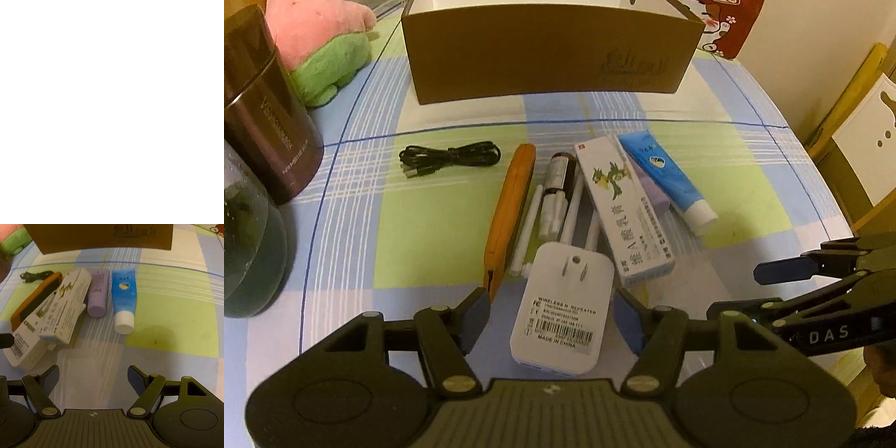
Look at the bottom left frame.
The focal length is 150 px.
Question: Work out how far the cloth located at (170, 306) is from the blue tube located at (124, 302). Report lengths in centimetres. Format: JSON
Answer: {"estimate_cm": 7.8}

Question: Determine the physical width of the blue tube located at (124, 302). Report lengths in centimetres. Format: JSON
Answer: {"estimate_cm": 3.7}

